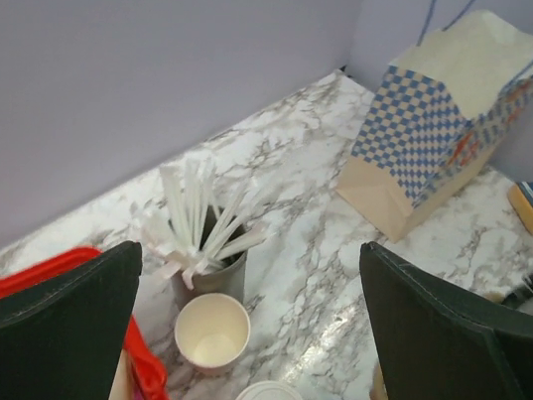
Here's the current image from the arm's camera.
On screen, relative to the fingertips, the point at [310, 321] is lower.
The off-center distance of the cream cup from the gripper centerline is 61 mm left.
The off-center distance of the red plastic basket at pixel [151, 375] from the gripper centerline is 82 mm left.
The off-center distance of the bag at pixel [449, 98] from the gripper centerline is 242 mm right.
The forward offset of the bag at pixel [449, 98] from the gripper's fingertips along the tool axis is 338 mm.
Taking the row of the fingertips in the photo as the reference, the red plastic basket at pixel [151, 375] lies below it.
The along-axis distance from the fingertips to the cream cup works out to 121 mm.
